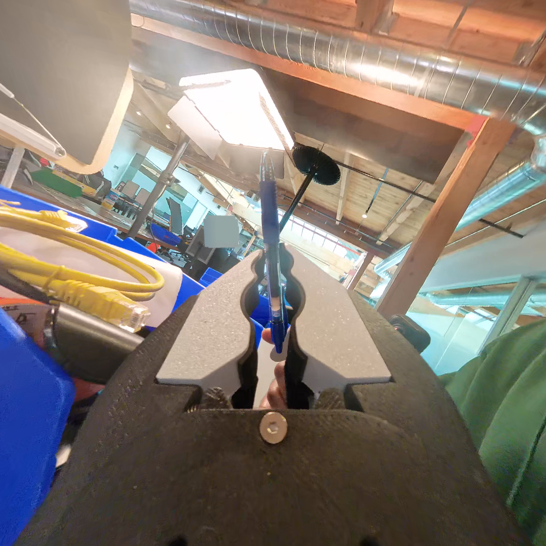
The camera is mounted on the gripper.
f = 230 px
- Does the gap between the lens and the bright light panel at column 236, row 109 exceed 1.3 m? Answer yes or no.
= No.
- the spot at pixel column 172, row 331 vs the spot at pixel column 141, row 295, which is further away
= spot at pixel column 141, row 295
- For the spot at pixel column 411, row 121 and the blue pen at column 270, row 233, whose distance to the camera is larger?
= spot at pixel column 411, row 121
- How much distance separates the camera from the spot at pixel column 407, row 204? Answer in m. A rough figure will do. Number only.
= 3.86
